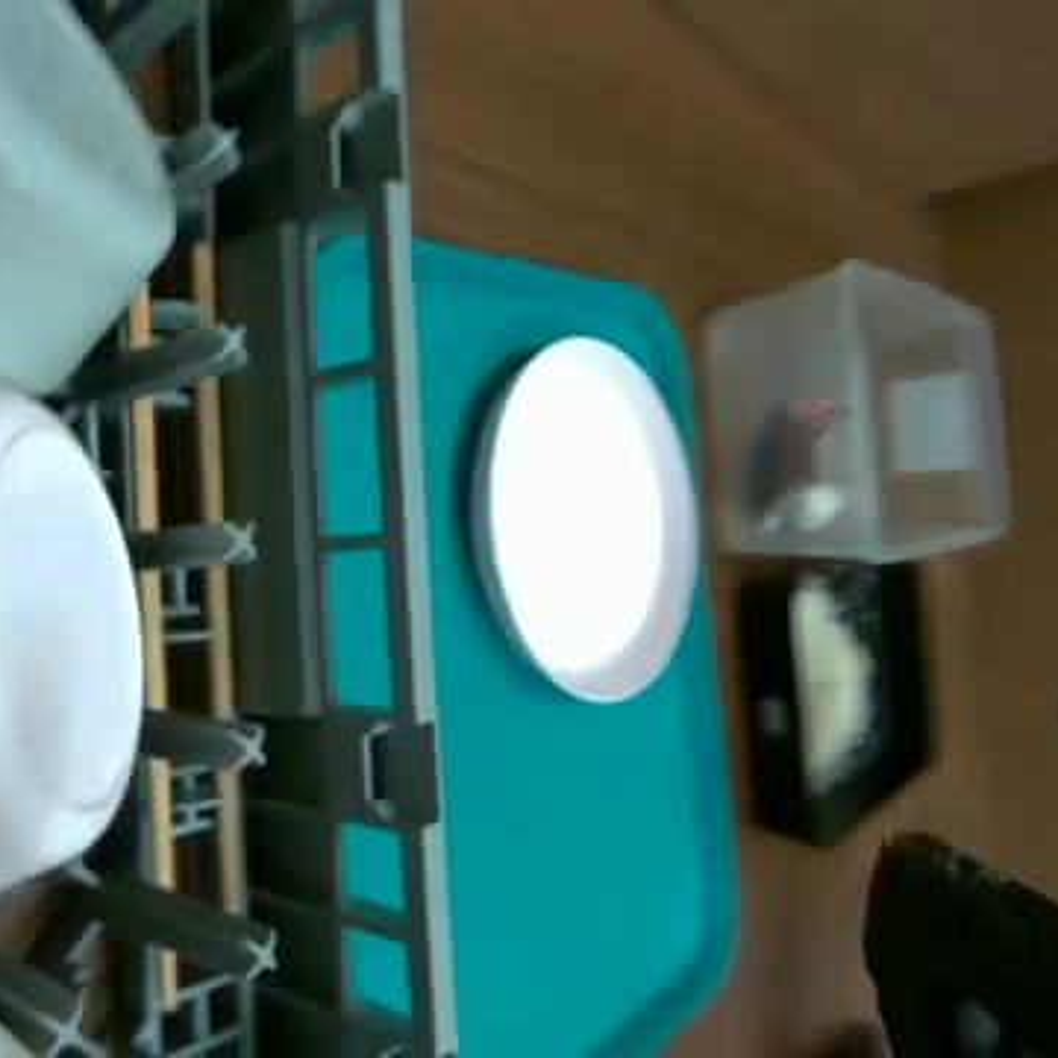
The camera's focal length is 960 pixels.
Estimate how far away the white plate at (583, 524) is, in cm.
49.1
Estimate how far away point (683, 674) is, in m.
0.578
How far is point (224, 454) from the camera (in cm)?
32.6
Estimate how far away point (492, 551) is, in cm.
43.3
